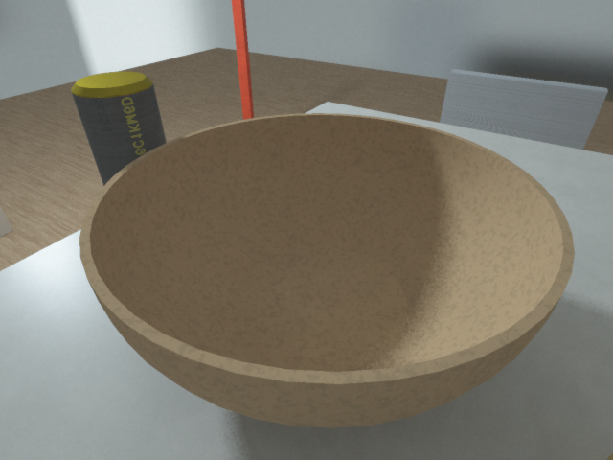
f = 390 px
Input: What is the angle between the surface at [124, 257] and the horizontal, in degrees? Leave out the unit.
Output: 71
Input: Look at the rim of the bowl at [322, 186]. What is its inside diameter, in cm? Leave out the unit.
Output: 24
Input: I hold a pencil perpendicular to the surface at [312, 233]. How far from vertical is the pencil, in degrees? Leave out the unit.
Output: 33
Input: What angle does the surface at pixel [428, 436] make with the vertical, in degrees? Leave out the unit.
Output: 90
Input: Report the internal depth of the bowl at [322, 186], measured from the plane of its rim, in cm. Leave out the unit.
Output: 9
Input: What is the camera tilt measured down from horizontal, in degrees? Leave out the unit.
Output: 35
